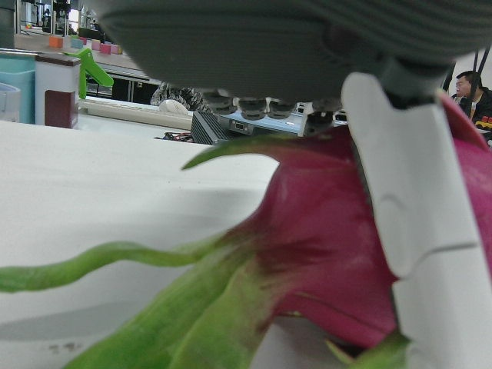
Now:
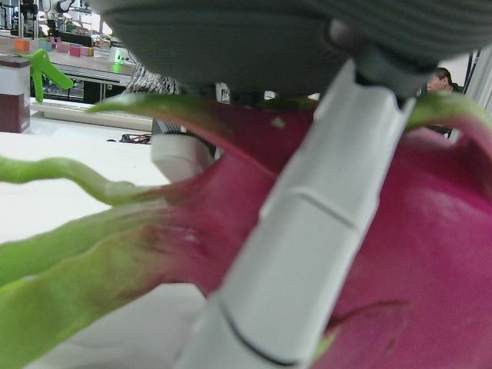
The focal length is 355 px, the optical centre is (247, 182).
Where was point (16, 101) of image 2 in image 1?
[68, 98]
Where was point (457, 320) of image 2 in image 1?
out of view
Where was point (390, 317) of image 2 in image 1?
out of view
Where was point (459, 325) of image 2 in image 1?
out of view
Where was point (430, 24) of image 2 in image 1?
on the gripper
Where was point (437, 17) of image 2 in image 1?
on the gripper
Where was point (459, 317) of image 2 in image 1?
out of view
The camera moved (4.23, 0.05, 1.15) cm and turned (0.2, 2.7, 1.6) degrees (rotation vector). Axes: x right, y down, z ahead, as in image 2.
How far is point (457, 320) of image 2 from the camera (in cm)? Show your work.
Match in image 1: out of view, so can't triangulate
Estimated depth ≈ 10.5 cm
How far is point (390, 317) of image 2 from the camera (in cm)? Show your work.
Match in image 1: out of view, so can't triangulate
Estimated depth ≈ 10.4 cm
